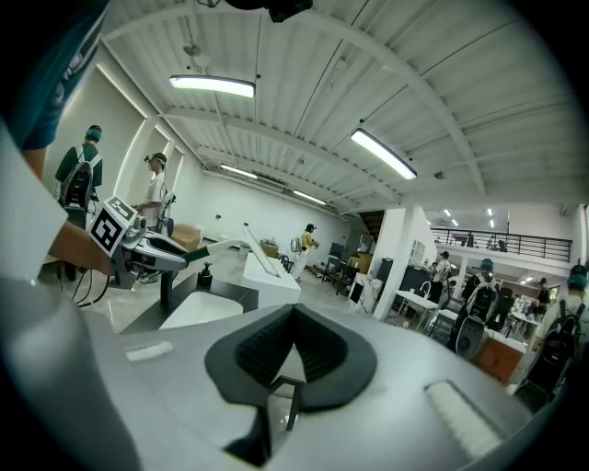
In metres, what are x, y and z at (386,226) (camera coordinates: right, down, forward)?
(2.589, -0.227, 3.498)

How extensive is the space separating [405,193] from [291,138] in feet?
9.526

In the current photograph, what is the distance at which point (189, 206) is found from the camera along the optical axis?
435.9 centimetres

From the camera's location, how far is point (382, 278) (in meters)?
3.136

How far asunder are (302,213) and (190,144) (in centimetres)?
420.3

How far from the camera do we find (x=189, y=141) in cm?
280.6

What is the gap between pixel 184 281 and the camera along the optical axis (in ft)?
2.353

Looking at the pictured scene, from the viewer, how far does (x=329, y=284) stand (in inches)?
172.56

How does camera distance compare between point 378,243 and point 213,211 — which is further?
point 213,211

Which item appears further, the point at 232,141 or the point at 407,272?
the point at 232,141

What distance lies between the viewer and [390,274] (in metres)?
2.714

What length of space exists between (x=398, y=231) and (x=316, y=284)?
9.492 ft

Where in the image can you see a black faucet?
[166, 286]

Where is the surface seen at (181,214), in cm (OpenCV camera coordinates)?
(-381.4, -68.3, 397.4)

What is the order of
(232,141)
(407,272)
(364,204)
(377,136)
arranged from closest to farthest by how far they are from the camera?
(377,136)
(407,272)
(232,141)
(364,204)

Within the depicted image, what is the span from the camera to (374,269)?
11.508 ft

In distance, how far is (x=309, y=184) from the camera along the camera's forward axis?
412.8cm

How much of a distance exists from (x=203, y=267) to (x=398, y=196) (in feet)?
16.014
